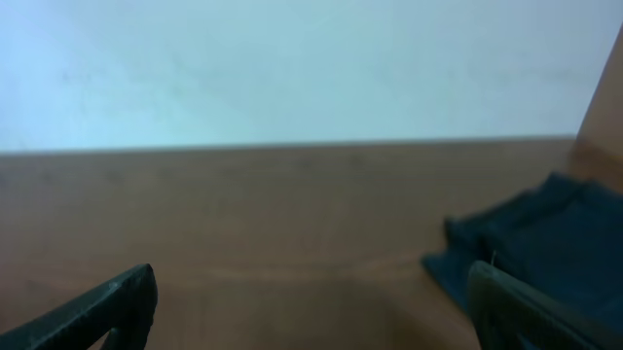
Prompt: camera to point (597, 307) distance pls
Response: 10.1 in.

Prompt: the depth at the pale wall seen at (291, 67)?
Response: 21.9 in.

Prompt: Which is further into the scene, point (475, 286) or point (176, 132)?
Response: Point (176, 132).

Prompt: Hey, which is nearer the camera, point (238, 139) or point (186, 208)?
Response: Point (186, 208).

Prompt: Given point (604, 157) and point (576, 295), return the one closer to the camera.
Response: Point (576, 295).

